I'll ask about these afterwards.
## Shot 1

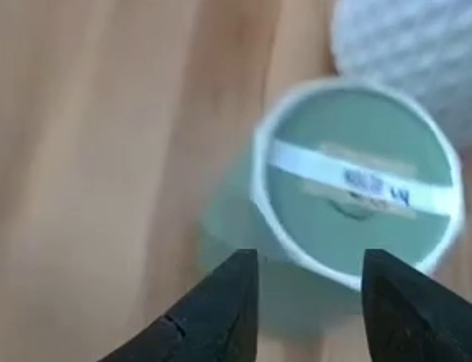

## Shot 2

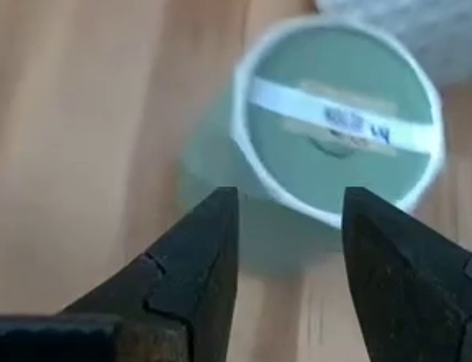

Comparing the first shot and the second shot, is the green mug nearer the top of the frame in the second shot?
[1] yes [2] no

1

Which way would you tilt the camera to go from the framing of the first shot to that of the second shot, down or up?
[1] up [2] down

2

